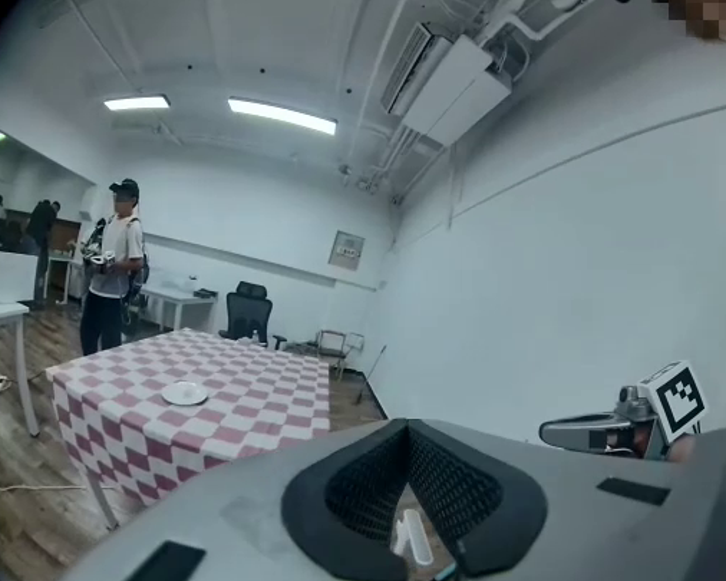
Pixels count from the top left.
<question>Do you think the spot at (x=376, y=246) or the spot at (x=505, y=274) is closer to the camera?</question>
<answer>the spot at (x=505, y=274)</answer>
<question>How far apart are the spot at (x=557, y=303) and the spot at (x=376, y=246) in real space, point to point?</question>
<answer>2.99 m</answer>
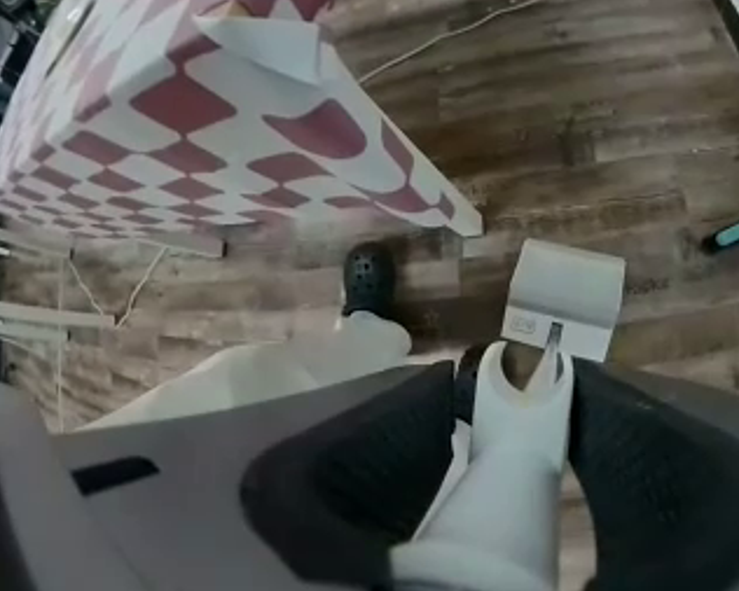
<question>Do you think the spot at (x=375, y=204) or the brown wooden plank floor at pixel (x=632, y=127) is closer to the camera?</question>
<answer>the spot at (x=375, y=204)</answer>
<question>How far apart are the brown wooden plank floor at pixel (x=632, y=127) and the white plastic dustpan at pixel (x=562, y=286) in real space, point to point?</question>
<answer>0.45 m</answer>
